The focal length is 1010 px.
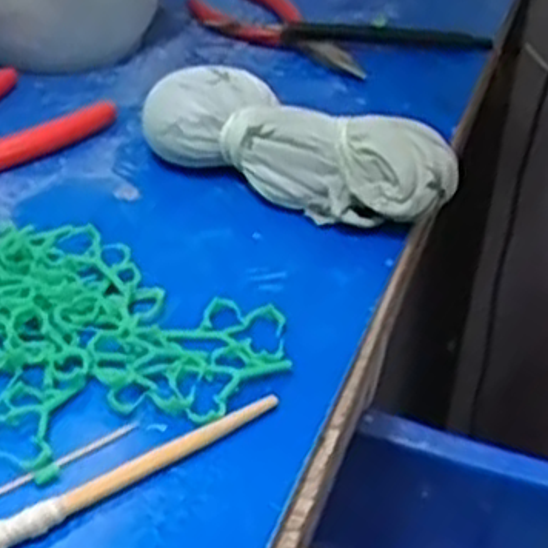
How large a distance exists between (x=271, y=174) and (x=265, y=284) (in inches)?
2.12

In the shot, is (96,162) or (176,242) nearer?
(176,242)

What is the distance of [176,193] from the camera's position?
435 millimetres

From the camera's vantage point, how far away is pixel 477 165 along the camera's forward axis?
0.930m

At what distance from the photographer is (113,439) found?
323mm

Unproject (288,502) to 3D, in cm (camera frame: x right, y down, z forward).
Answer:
(0.4, 6.9, 30.9)

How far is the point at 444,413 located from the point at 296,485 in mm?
770

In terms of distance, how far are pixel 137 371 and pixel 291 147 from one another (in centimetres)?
12.3

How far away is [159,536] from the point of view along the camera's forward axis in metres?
0.294

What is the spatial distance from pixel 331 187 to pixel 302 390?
0.100m

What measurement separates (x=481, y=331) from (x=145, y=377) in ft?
2.445

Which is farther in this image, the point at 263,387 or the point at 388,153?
the point at 388,153

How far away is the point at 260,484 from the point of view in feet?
1.023

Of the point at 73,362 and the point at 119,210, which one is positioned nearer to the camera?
the point at 73,362

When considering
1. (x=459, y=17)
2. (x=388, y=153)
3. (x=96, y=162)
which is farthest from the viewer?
(x=459, y=17)

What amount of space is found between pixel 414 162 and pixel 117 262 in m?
0.123

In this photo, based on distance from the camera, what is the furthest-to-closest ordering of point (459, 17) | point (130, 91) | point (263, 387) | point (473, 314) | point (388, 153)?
point (473, 314) > point (459, 17) > point (130, 91) > point (388, 153) > point (263, 387)

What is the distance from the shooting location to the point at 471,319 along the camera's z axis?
1.028m

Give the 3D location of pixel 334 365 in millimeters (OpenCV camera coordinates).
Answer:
(21, 32, 355)

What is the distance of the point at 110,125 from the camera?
47.7cm

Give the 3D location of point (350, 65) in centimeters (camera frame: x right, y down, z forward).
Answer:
(4.0, -10.9, 52.8)

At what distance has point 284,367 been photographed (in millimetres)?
346

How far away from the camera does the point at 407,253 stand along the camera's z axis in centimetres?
41.3
